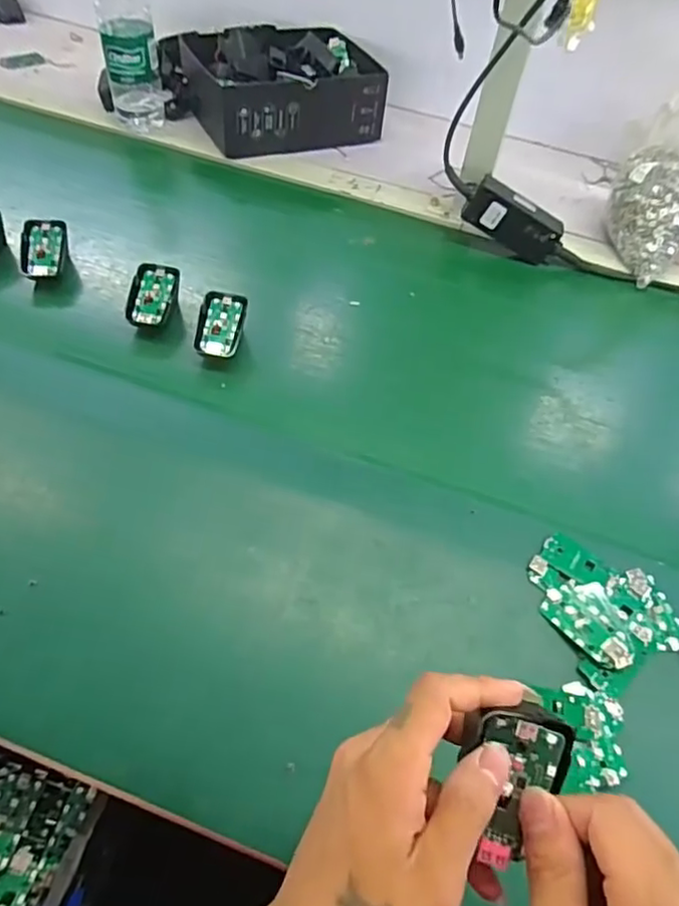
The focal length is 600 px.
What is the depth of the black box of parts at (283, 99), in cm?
86.1
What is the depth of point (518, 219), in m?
0.705
